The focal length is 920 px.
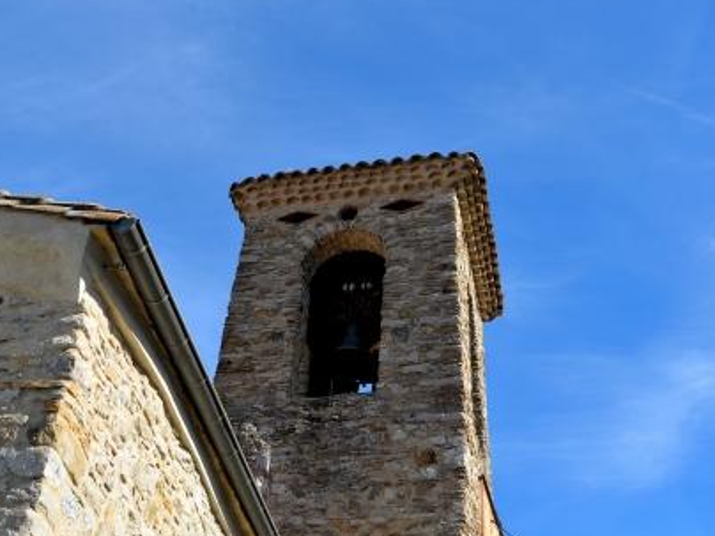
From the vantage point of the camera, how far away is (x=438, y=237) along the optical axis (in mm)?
9795

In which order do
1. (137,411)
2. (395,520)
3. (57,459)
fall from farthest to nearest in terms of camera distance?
(395,520), (137,411), (57,459)

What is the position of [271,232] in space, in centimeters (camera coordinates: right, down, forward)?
(-98, -40, 1056)

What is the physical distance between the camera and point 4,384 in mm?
3864

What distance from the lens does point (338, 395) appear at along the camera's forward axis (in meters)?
8.73

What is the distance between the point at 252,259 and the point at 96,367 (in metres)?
6.23

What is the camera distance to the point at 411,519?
7.65m

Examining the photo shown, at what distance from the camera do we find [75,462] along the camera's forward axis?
151 inches

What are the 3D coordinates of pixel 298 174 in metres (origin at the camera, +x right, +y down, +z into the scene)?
(-0.69, -1.09, 10.72)

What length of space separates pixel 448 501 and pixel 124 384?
400 cm

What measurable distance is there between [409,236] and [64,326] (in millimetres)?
6248

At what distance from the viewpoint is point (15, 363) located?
12.9 feet

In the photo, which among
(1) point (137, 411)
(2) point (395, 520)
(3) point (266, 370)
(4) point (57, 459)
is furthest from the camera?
(3) point (266, 370)

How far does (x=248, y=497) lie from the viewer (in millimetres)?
5793

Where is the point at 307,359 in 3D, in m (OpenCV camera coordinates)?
(-0.52, 0.94, 9.47)

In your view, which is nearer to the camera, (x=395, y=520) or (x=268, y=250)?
(x=395, y=520)

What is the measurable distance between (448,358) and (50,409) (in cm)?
535

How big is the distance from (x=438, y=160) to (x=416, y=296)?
1.83 metres

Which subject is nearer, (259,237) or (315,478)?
(315,478)

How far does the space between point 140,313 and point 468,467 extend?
13.7ft

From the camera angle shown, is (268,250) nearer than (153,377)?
No

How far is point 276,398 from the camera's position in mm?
8858

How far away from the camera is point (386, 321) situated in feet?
30.3
